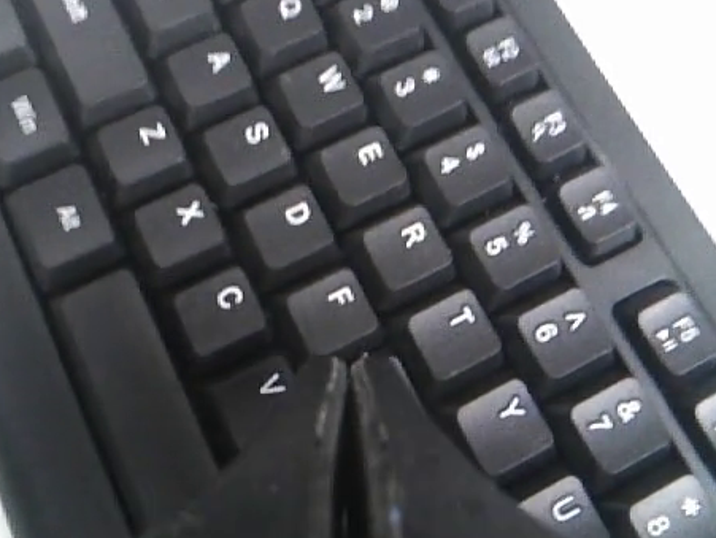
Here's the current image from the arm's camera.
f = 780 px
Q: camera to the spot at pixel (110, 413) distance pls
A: about 14.5 cm
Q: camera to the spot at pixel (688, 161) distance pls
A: about 18.7 cm
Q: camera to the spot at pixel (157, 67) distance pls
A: about 16.1 cm
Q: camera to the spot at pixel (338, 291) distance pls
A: about 15.0 cm
